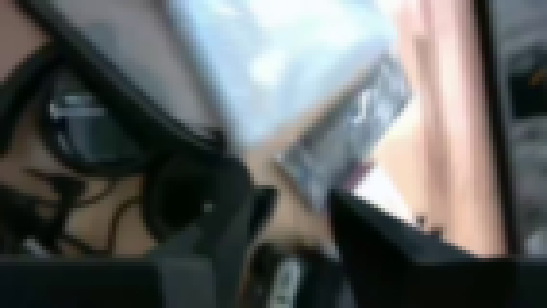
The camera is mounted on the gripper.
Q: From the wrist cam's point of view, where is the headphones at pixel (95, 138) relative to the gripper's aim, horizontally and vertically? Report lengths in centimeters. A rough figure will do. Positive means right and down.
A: [-12, -1]
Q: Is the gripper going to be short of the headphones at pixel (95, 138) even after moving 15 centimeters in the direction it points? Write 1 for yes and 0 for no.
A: 0
